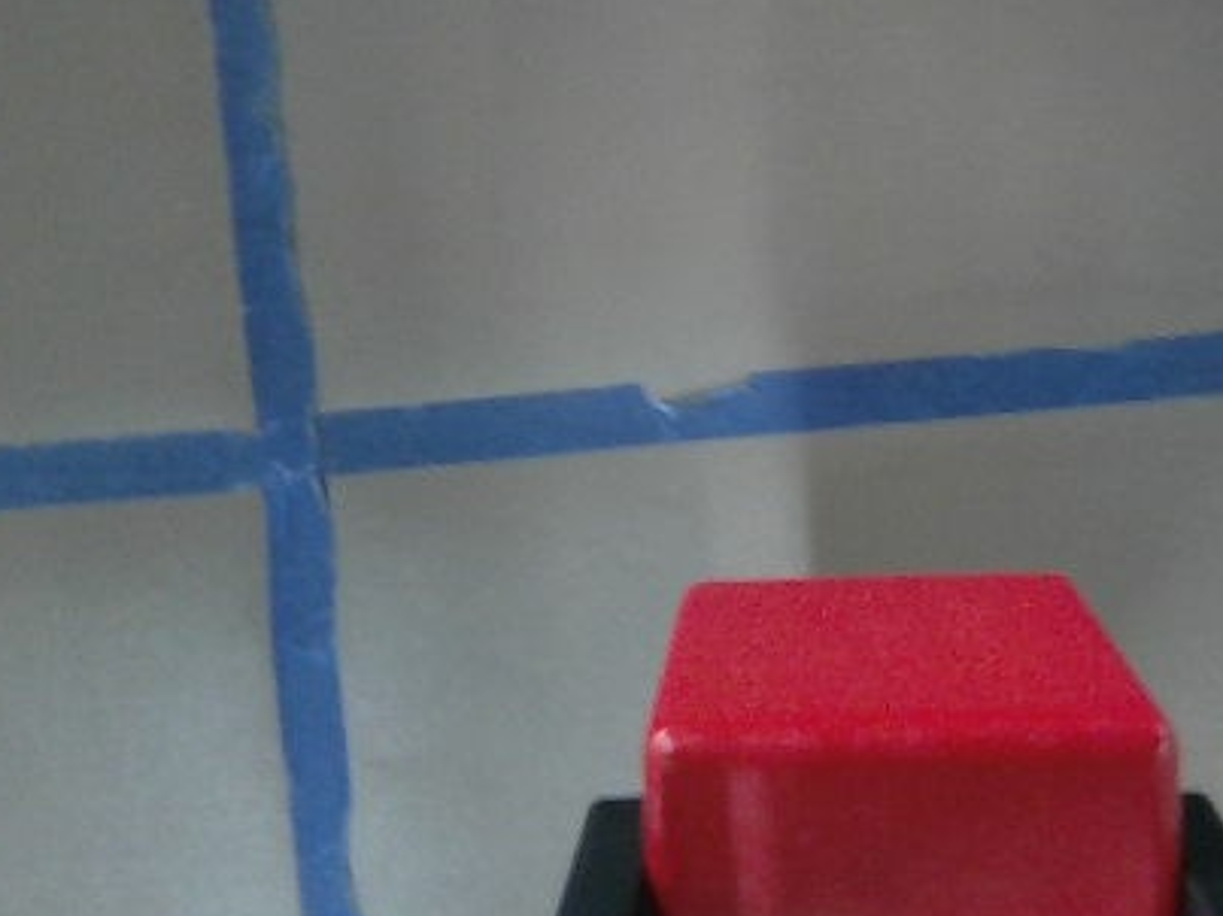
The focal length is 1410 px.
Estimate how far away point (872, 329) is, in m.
0.219
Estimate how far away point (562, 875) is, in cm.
22.6
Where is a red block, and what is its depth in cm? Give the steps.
Pixel: (911, 774)
Opposite edges: (647, 834), (1175, 834)
Apparent size = 1175 - 647 = 528 px
Actual size ~ 4.9 cm
Distance = focal length * actual size / apparent size = 1410 * 4.9 / 528 = 13.1 cm
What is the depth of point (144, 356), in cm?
21.5
